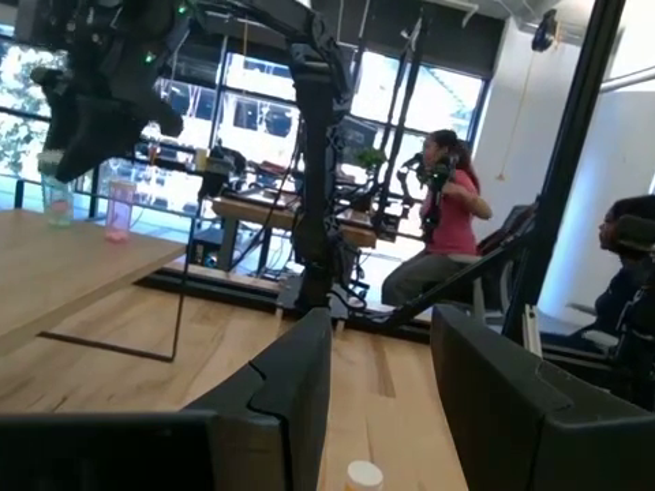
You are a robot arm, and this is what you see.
Query: State how much farther from the camera the surface at (150,409) is than the surface at (309,458). [inches]
Result: Approx. 14.3 inches.
Query: State how much farther from the camera the surface at (520,72) is than the surface at (298,390). [inches]
Result: Approx. 152.2 inches.
Query: State how much farther from the camera the surface at (231,77) is than the surface at (281,409). [inches]
Result: Approx. 150.1 inches.
Query: Work out how far the surface at (532,33) is from the camera's viewpoint. [inches]
Result: Approx. 152.5 inches.
Query: How far would I have to move to get from the surface at (532,33) to the surface at (309,458) in a straight line? [inches]
Result: Approx. 182.5 inches.
